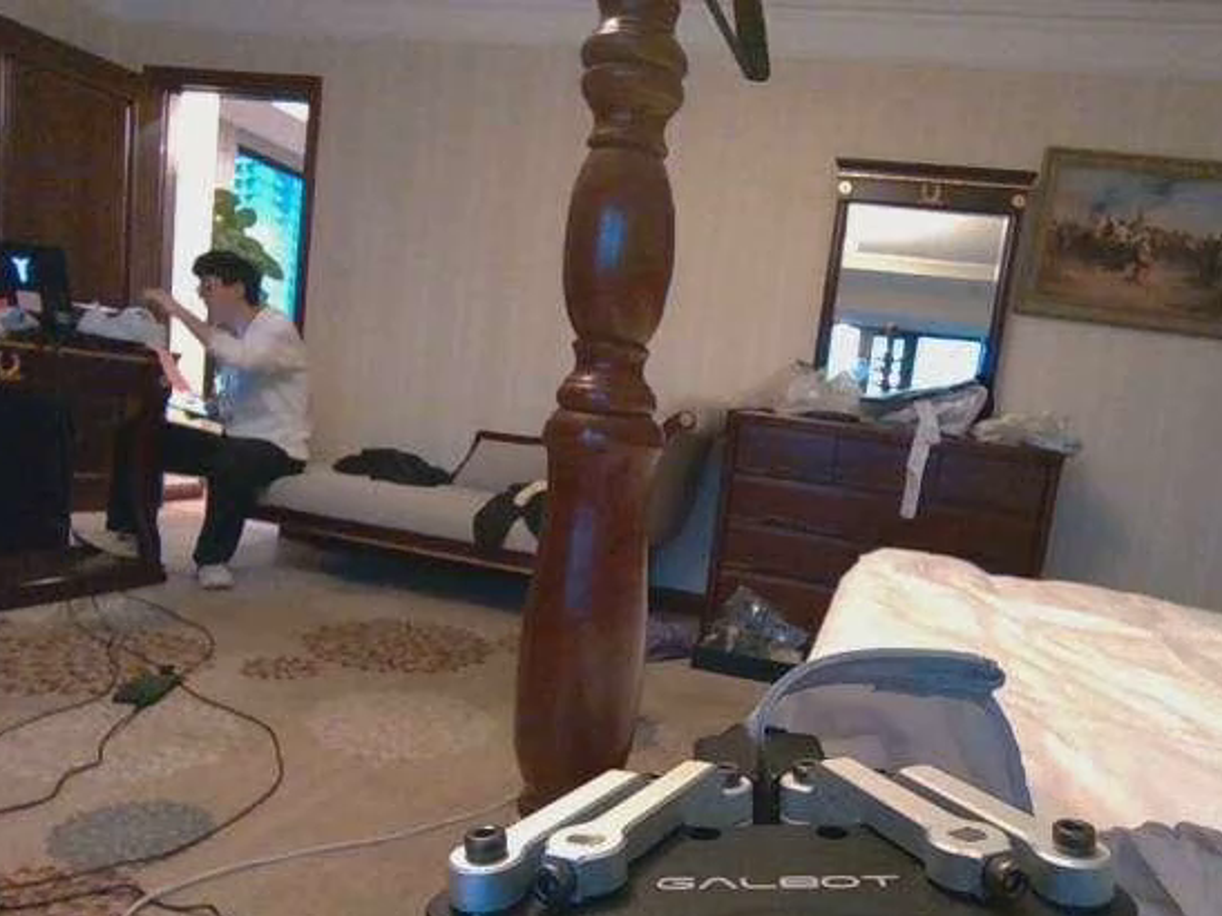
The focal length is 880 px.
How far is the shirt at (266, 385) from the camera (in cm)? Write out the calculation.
True span ≈ 31.6 cm
Edges: (218, 391), (306, 381)
Apparent span = √((306 - 218)² + (391 - 381)²) = 89 px
Depth = focal length · true span / apparent span = 880 · 31.6 / 89 = 312.4 cm
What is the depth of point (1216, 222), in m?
3.199
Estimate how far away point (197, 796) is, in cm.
167.9
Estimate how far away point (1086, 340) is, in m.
3.338
